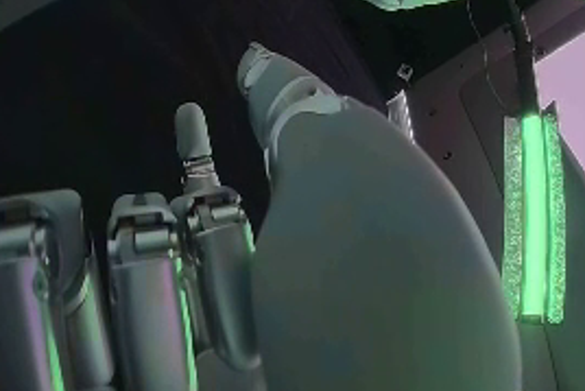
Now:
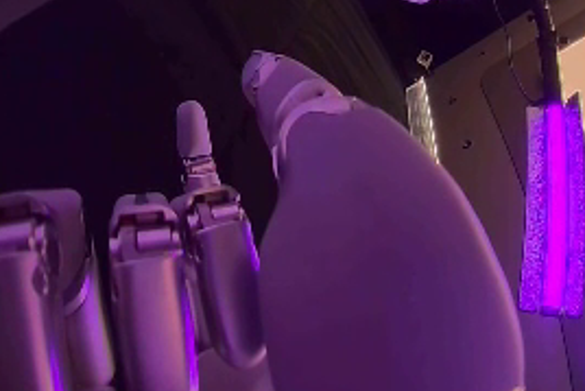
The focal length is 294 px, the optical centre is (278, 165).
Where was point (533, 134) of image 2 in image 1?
[510, 144]
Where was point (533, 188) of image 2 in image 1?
[512, 198]
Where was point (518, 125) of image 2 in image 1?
[497, 135]
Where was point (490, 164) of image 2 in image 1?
[470, 175]
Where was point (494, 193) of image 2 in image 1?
[475, 203]
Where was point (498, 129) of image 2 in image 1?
[478, 140]
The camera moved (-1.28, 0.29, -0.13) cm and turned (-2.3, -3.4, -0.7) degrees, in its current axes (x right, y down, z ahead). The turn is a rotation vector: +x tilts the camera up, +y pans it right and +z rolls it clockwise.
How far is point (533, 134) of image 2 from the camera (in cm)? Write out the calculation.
In image 1: (510, 144)
Lens distortion: too large to triangulate
Estimated depth ~ 49.5 cm
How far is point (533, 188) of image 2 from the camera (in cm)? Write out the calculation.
In image 1: (512, 198)
Lens distortion: too large to triangulate
Estimated depth ~ 46.8 cm
